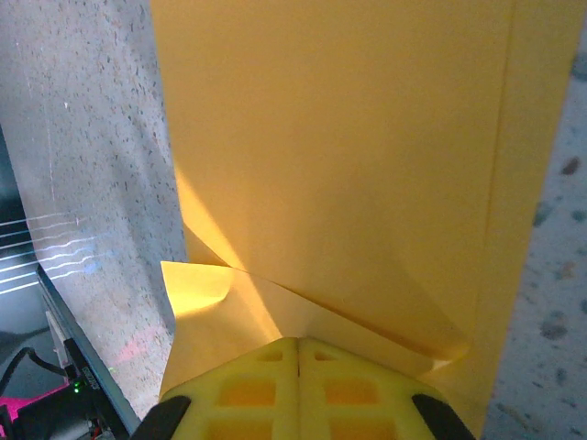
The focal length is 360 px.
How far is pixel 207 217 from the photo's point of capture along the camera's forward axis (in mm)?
112

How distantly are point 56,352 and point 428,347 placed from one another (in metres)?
0.74

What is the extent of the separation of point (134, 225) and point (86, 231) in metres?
0.10

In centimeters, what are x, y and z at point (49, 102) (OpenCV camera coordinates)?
(-16.6, -8.2, 24.0)

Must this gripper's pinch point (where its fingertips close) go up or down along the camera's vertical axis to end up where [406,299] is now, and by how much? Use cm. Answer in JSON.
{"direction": "up", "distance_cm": 2.0}

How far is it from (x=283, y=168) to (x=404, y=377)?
0.05 metres

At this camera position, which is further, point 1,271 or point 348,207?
point 1,271

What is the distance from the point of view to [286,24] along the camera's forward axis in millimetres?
73

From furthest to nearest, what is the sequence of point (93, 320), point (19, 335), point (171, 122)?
point (19, 335), point (93, 320), point (171, 122)

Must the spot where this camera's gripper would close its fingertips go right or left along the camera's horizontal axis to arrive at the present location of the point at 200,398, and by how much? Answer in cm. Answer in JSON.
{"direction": "left", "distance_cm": 1.8}

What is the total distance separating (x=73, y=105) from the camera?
199 millimetres

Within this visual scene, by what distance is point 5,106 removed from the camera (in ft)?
1.34

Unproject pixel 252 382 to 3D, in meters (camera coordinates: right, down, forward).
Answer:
(-0.008, 0.032, 0.072)

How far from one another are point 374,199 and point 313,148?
0.02m

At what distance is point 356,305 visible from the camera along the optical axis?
7.7 cm

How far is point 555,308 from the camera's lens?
0.05 metres

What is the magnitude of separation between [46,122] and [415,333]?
302 mm

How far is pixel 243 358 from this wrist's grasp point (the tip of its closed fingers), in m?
0.02

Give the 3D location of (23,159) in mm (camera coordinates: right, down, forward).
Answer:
(-306, -73, 401)

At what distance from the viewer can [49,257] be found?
1.407 feet

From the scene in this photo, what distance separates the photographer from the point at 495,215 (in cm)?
5.2

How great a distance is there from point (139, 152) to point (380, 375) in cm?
12.4

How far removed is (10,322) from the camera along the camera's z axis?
0.59 meters

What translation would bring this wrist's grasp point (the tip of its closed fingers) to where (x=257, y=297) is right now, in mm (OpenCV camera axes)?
(-12, -13, 10)

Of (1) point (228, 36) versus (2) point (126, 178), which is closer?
(1) point (228, 36)

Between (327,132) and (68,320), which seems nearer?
(327,132)

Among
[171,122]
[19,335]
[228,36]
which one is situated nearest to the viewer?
[228,36]
